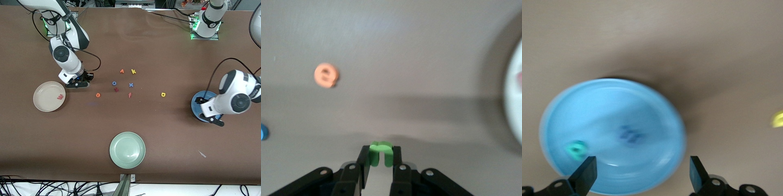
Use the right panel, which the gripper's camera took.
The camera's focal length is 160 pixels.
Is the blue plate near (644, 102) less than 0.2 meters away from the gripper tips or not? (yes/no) Yes.
